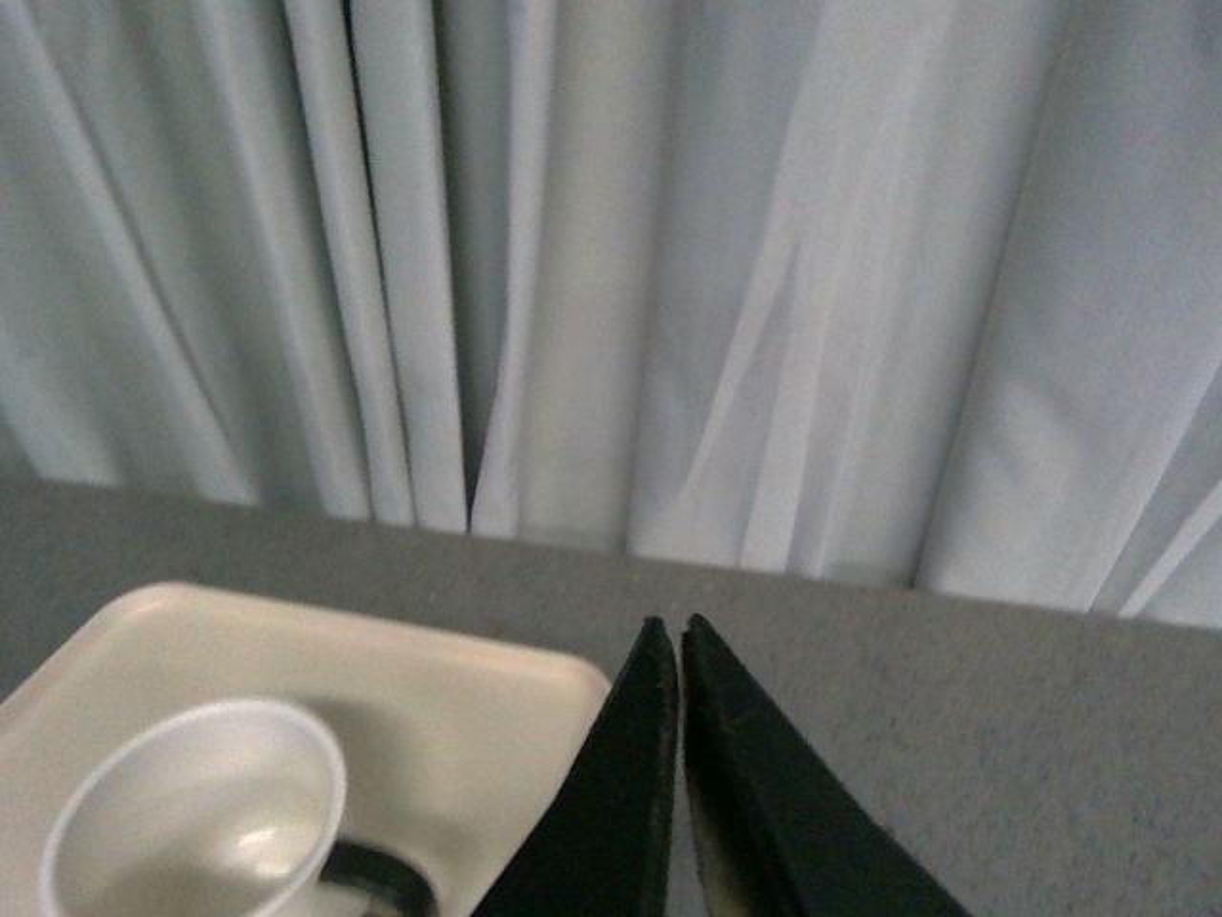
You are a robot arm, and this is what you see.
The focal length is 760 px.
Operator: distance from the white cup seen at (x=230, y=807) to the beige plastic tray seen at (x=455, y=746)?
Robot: Roughly 0.108 m.
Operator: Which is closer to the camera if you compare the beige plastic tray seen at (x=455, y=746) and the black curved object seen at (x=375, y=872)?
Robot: The black curved object.
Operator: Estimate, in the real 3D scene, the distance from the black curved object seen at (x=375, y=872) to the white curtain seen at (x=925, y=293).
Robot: Roughly 0.362 m.
